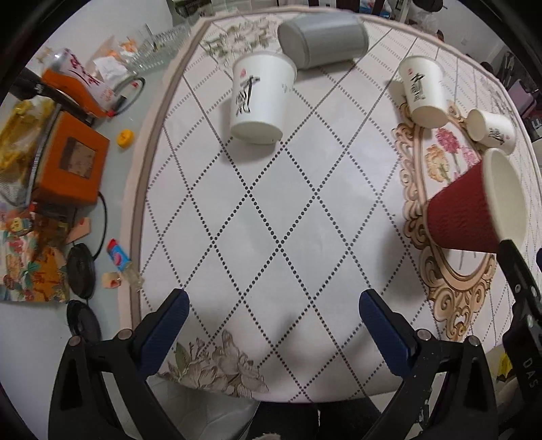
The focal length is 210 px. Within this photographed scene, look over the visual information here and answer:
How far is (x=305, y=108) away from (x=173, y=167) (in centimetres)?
18.1

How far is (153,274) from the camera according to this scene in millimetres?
218

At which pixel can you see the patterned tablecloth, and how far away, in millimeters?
(271, 210), 213 millimeters

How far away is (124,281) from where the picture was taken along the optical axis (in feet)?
0.73

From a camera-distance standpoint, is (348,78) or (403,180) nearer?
(403,180)

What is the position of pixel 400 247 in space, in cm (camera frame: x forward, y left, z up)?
(19.4, -13.8, -2.0)

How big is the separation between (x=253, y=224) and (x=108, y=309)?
262mm

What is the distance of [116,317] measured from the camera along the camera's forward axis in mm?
219

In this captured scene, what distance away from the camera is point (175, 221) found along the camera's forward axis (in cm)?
22.4

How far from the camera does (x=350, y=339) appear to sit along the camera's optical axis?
0.610 feet

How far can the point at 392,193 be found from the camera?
0.663 ft

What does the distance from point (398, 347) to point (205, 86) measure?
36.0cm

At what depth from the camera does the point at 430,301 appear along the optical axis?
0.591 feet

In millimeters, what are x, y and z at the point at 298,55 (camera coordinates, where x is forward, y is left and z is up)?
(198, -34, 226)

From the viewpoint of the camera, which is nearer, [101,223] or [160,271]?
[160,271]

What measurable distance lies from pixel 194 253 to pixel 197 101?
0.707ft

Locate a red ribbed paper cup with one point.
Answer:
(464, 217)

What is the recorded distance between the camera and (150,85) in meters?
0.28

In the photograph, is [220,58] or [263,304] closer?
[263,304]
